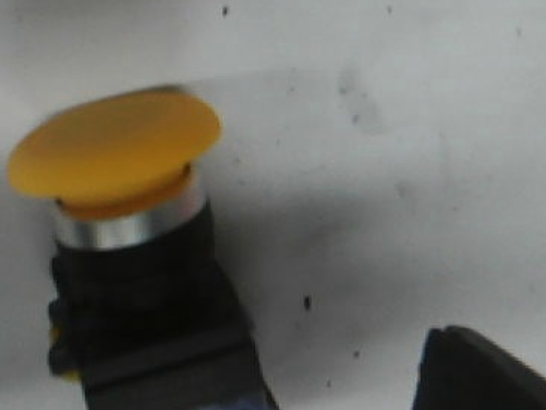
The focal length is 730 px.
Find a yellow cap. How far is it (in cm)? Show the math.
Position in the image: (109, 152)
Opposite edges: (9, 178), (219, 128)
Apparent size = sqrt((219 - 9)^2 + (178 - 128)^2) = 216 px
Actual size ≈ 3.7 cm
Distance from the camera = focal length * actual size / apparent size = 730 * 3.7 / 216 = 12.5 cm
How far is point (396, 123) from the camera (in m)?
0.158
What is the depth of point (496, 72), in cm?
15.8
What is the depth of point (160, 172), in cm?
11.8
